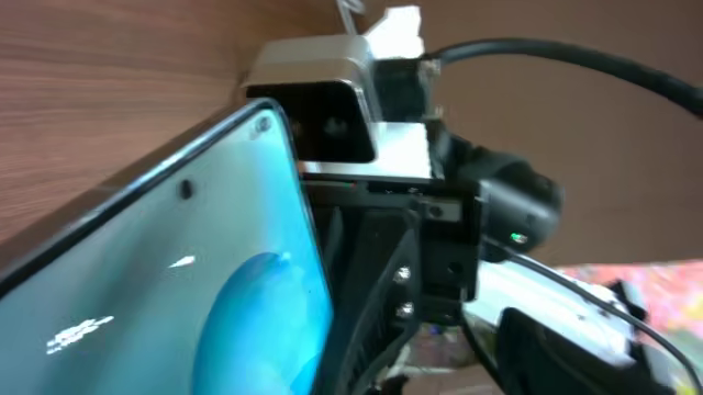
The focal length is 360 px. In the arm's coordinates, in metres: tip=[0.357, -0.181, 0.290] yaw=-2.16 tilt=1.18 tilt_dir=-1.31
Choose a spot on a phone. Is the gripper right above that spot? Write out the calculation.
Phone: at (167, 301)
Where the gripper would land: (308, 323)
Offset right in the picture ≈ -0.049 m
Offset up in the picture ≈ 0.005 m
Picture right, in the arm's axes = (cos(yaw), sin(yaw)) = (cos(-2.16), sin(-2.16)) = (-0.556, -0.831)
Picture up, in the arm's axes = (-sin(yaw), cos(yaw)) = (0.831, -0.556)
Move = offset right × picture right + offset up × picture up = -0.049 × (-0.556, -0.831) + 0.005 × (0.831, -0.556) = (0.031, 0.038) m
New position = tip + move = (0.357, -0.181) + (0.031, 0.038) = (0.388, -0.143) m
Distance to move = √(0.031² + 0.038²) = 0.049 m
Lined up (within 0.02 m)? 0.049 ≥ 0.02, so no
